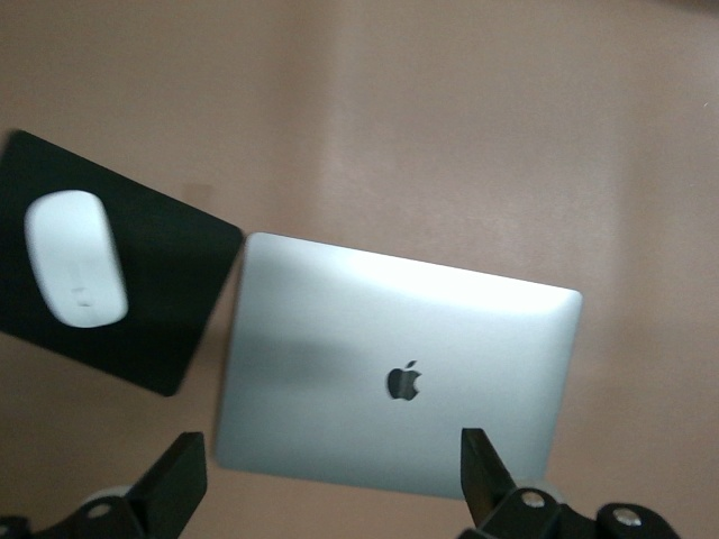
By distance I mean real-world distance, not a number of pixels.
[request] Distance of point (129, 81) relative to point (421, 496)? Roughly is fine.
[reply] That's roughly 446 mm.
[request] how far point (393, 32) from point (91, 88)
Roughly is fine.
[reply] About 255 mm.
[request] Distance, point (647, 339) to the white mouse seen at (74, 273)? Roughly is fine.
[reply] ~510 mm
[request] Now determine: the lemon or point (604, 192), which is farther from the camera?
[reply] I can't find the lemon in this picture.
